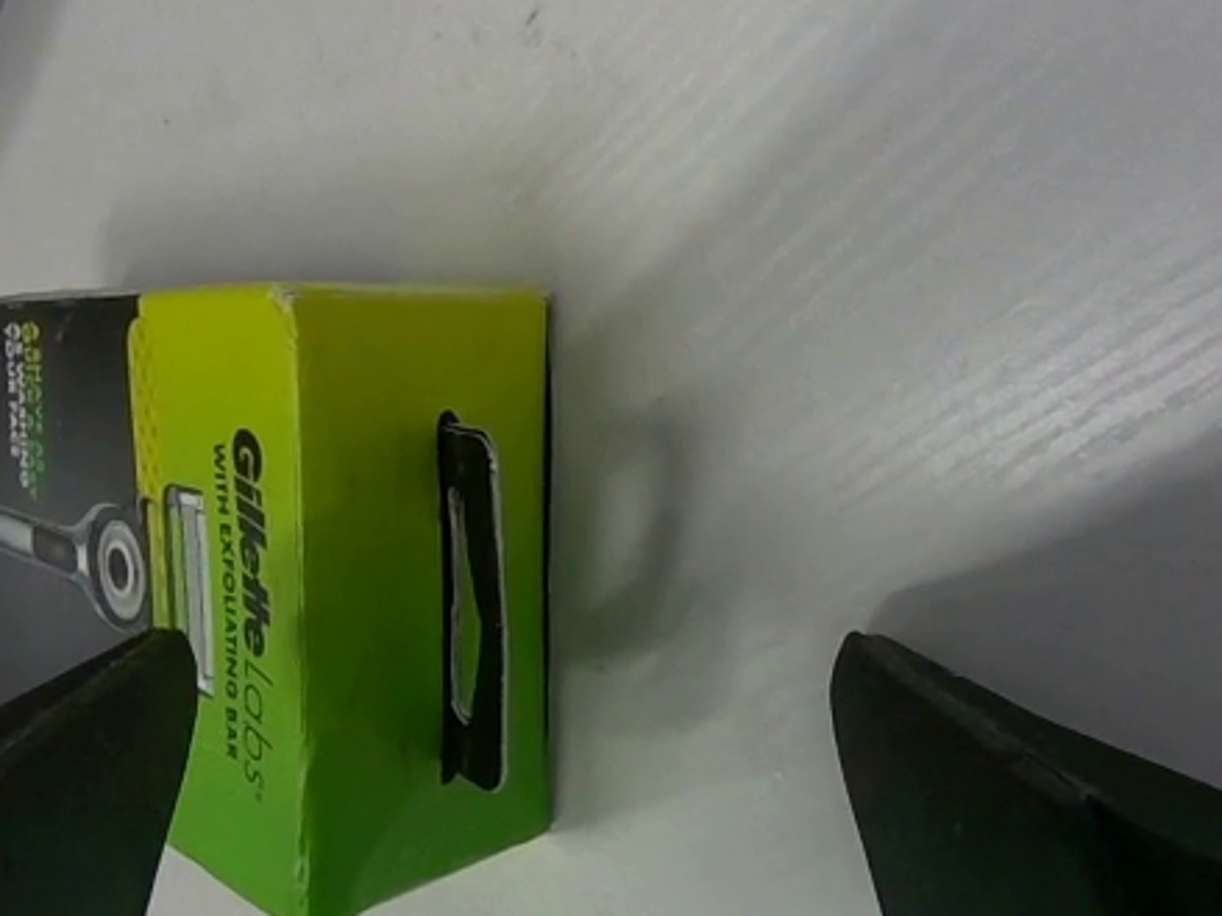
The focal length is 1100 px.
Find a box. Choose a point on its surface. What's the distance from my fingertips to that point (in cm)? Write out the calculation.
Where the fingertips would meet: pixel (493, 638), depth ≈ 14.9 cm
Box: pixel (288, 474), depth ≈ 15.3 cm
Ahead = object depth - fingertip depth = 15.3 - 14.9 = 0.4 cm
Right of the fingertips ≈ -2.9 cm
Down from the fingertips ≈ -2.2 cm
Straight-line distance = √(ahead² + right² + down²) = √(0.4² + (-2.9)² + (-2.2)²) = 3.7 cm
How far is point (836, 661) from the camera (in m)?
0.147
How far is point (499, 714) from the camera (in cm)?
15.9
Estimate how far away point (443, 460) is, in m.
0.164
